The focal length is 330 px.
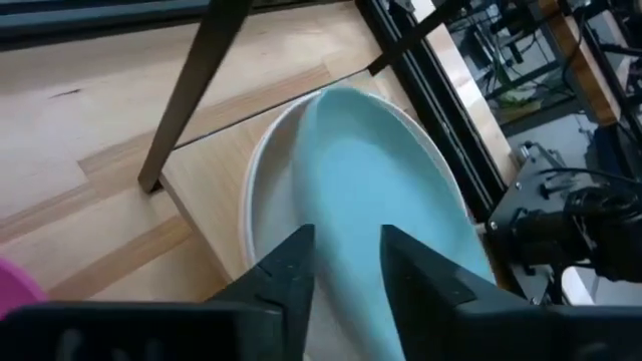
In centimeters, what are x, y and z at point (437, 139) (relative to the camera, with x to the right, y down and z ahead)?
(13.6, -5.1, 38.3)

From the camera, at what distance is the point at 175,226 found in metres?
0.204

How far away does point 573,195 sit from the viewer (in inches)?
14.63

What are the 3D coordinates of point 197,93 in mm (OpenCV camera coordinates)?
(-41, -29, 104)

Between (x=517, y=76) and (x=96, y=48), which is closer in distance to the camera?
(x=96, y=48)

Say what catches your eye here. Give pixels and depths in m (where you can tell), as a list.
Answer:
- shelf [202, 181]: 0.174 m
- light teal plate [381, 170]
- cream white plate [263, 191]: 0.183 m

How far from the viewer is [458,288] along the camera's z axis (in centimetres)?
6.4

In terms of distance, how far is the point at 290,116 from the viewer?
198 millimetres

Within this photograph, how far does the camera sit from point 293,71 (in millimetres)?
294

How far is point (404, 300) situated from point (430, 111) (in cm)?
33.1

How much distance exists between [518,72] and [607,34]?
1.026m

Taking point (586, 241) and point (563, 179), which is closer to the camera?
point (586, 241)

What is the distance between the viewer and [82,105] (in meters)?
0.192

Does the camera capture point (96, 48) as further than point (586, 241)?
No

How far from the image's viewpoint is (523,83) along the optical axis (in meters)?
2.070

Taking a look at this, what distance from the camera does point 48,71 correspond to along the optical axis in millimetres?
187

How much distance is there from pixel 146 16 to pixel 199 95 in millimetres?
167

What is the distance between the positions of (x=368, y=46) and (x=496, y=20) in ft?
7.516
